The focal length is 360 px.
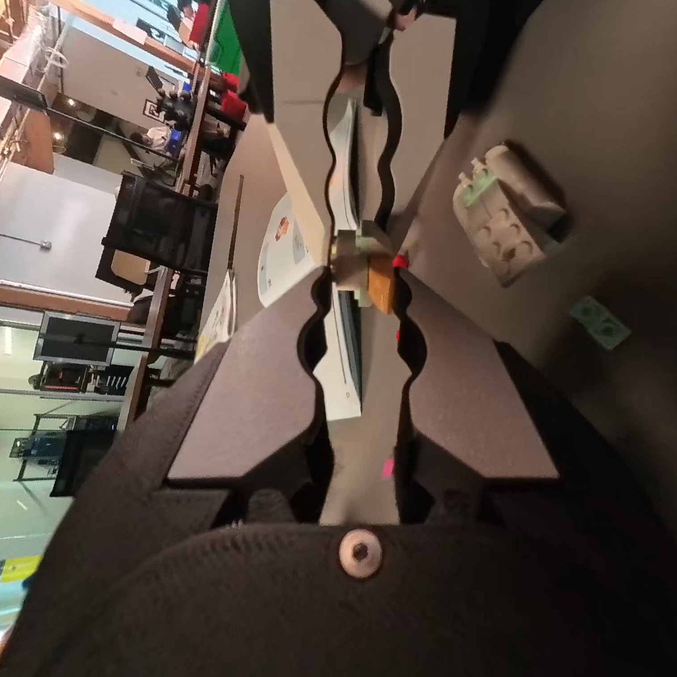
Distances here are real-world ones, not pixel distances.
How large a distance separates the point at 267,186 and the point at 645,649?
1.643 ft

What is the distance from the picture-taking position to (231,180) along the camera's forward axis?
2.293 ft

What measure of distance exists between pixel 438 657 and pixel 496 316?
118 mm

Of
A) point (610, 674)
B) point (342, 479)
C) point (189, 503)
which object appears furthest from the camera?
point (342, 479)

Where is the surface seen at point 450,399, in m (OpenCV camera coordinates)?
(0.025, 0.013, 0.079)

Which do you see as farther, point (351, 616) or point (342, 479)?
point (342, 479)

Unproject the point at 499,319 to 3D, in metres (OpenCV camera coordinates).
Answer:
(0.064, -0.008, 0.139)

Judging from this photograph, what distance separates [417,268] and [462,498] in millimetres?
141

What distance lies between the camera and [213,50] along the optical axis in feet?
1.32

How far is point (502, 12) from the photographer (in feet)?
0.49

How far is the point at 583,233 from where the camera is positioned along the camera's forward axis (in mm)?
115

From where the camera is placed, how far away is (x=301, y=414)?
7.7 cm

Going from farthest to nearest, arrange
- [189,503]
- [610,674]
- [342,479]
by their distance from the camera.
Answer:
[342,479] > [189,503] > [610,674]

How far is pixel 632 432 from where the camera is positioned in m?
0.10

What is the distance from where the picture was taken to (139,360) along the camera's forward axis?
7.141ft

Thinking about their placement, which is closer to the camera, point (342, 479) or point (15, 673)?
point (15, 673)

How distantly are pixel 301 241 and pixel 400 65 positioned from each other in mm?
189

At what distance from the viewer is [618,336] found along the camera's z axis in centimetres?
10.0

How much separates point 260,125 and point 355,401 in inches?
21.72

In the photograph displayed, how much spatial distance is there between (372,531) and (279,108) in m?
0.14

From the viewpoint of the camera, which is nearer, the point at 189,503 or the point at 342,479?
the point at 189,503

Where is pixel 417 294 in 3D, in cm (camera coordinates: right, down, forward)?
(2.5, -1.4, 11.3)

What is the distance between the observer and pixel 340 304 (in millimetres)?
220
